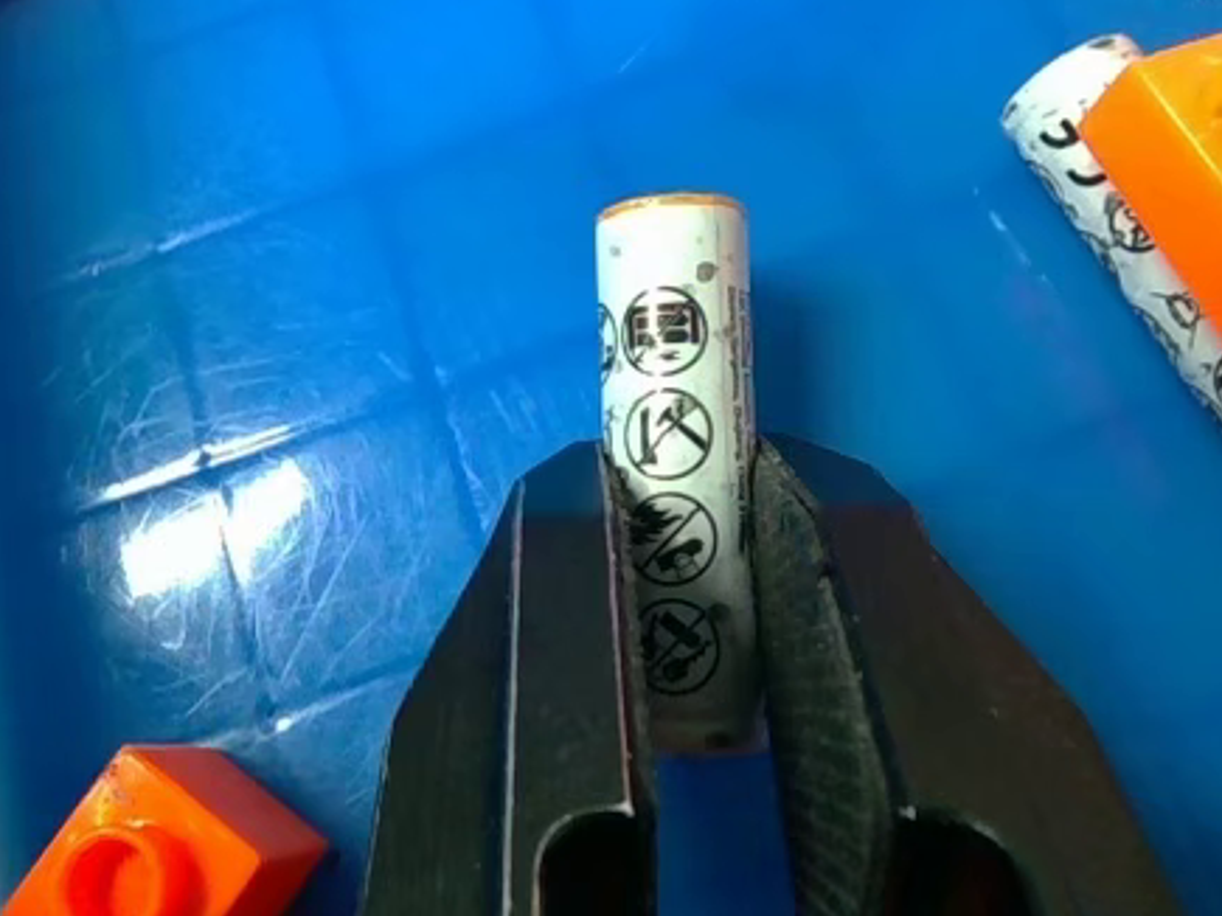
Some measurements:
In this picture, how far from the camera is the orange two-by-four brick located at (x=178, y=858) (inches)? Roughly 3.6 in.
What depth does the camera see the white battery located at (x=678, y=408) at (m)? 0.095 m.
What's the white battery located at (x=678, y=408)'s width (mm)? I'd say 11 mm.
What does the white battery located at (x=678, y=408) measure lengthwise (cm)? 4.8 cm end to end.
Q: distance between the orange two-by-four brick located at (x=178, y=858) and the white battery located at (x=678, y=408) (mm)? Approximately 56 mm.
